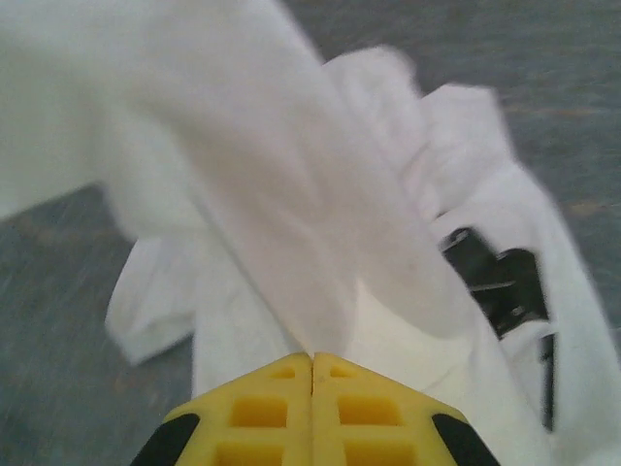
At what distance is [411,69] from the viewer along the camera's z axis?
0.38 meters

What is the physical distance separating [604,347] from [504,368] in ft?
0.29

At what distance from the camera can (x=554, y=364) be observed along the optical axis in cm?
15.3

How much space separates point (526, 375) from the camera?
15.1 centimetres

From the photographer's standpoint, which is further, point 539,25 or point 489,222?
point 539,25

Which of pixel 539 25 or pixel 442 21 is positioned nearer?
pixel 539 25

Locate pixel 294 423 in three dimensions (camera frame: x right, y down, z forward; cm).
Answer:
(-0.3, 3.2, 6.2)

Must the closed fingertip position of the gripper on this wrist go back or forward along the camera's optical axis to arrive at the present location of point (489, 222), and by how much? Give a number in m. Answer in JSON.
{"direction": "forward", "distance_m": 0.098}

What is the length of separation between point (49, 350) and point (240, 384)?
0.858 feet

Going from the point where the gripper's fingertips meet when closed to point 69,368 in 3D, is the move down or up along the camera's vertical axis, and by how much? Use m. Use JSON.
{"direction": "down", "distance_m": 0.058}

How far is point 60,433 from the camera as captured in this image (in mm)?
230

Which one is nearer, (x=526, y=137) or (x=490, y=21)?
(x=526, y=137)

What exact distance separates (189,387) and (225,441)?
19.6 centimetres

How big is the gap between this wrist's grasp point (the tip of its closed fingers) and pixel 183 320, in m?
0.18

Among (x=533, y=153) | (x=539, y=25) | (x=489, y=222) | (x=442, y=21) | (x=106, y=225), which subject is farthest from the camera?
(x=442, y=21)

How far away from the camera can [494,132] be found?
28.9 centimetres

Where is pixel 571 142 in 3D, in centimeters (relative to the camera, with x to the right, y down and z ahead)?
(20.0, -6.8, 29.2)

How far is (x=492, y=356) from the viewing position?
0.486ft

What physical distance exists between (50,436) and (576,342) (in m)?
0.31

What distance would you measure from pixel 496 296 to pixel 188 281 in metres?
0.19

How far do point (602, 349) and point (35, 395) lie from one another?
0.34 m

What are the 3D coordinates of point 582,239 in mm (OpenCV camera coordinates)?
(175, 6, 245)

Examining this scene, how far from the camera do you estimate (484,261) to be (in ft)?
0.58

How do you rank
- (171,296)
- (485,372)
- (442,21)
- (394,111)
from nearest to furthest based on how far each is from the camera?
(485,372)
(394,111)
(171,296)
(442,21)

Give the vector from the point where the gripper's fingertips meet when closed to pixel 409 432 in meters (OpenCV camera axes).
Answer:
(0.015, -0.003, -0.034)

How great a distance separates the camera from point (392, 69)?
25.5cm

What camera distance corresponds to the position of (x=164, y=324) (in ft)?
0.81
